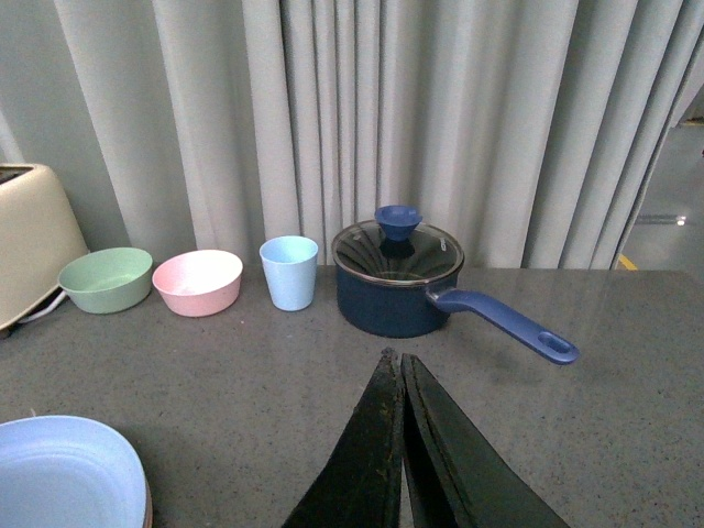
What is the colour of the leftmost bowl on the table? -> Light green
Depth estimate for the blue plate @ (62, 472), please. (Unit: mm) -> 362
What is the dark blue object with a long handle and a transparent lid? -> It is a saucepan.
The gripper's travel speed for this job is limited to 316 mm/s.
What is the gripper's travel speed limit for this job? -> 316 mm/s
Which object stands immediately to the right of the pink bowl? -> A light blue cup
